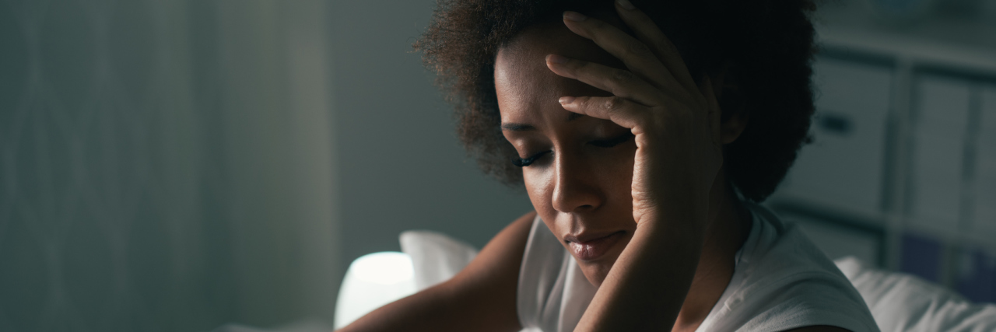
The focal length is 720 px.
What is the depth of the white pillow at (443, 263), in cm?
155.3
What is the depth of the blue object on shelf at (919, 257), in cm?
242.2
